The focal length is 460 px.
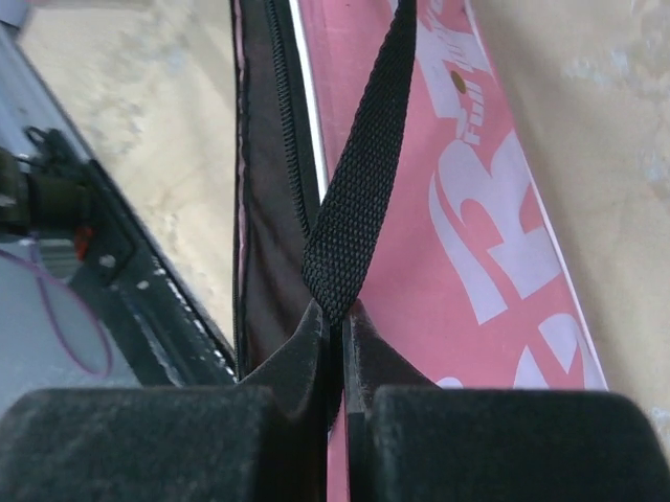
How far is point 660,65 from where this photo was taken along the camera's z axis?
286 mm

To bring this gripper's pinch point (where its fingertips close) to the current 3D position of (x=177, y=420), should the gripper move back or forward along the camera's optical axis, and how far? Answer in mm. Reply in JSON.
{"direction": "back", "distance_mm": 117}

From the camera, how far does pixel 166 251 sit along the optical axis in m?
0.481

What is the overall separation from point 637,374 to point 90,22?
2.075 feet

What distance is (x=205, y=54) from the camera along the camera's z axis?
1.473 feet

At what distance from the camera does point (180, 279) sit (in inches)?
18.74

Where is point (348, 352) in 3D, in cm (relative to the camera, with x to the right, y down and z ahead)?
(0.3, 2.2, 9.6)

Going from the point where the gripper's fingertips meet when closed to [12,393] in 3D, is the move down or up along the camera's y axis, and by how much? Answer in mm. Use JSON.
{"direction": "down", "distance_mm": 173}

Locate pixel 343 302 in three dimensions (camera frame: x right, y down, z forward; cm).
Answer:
(0.2, 1.4, 12.2)

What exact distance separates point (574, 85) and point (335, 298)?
0.279 m

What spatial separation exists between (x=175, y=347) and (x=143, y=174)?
18.9 centimetres

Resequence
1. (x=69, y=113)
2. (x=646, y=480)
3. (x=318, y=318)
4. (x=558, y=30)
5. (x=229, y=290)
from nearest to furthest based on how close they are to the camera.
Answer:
(x=646, y=480), (x=318, y=318), (x=558, y=30), (x=229, y=290), (x=69, y=113)

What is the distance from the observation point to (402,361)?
90mm

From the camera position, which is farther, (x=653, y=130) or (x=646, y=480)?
(x=653, y=130)

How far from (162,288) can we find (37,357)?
0.241 meters

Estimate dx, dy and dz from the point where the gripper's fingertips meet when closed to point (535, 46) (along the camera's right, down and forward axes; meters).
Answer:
(0.141, -0.162, 0.169)

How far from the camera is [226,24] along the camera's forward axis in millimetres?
435

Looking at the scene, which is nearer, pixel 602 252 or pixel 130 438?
pixel 130 438

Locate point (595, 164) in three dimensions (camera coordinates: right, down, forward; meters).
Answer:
(0.177, -0.059, 0.304)

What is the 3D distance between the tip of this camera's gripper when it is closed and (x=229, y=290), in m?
0.314

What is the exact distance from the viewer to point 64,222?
0.490 m

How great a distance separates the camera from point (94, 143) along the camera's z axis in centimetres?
52.5

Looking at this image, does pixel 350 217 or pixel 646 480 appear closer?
pixel 646 480

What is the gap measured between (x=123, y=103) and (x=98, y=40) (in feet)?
0.273

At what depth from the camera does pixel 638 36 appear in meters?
0.291

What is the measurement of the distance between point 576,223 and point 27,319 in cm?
63.3

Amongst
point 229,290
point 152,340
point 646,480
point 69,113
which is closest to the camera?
point 646,480
